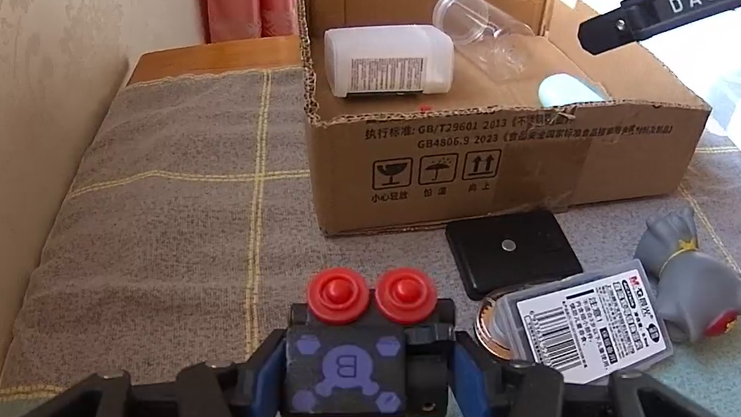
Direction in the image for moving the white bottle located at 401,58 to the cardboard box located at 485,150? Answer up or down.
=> down
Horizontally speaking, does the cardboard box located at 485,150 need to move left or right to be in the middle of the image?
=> left
